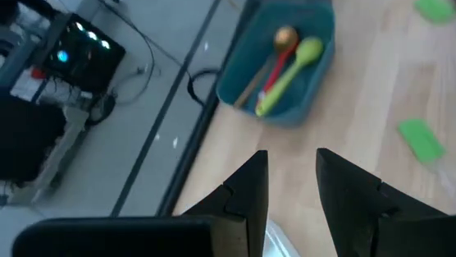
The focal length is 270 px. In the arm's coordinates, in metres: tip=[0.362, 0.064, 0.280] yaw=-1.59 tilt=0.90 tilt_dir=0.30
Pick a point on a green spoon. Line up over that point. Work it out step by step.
Green spoon: at (308, 52)
Spot straight below the gripper: (354, 222)
Error right in the picture ≈ -0.030 m
Error up in the picture ≈ 0.263 m
Picture right, in the arm's axes = (cos(yaw), sin(yaw)) = (cos(-1.59), sin(-1.59)) = (-0.019, -1.000)
Picture up, in the arm's axes = (-sin(yaw), cos(yaw)) = (1.000, -0.019)
Move = error right · picture right + error up · picture up = -0.030 · (-0.019, -1.000) + 0.263 · (1.000, -0.019) = (0.264, 0.025) m
New position = tip + move = (0.362, 0.064) + (0.264, 0.025) = (0.626, 0.089) m
Length of the move = √(0.264² + 0.025²) = 0.265 m
Lined up before moving (within 0.02 m)? 0.265 ≥ 0.02, so no
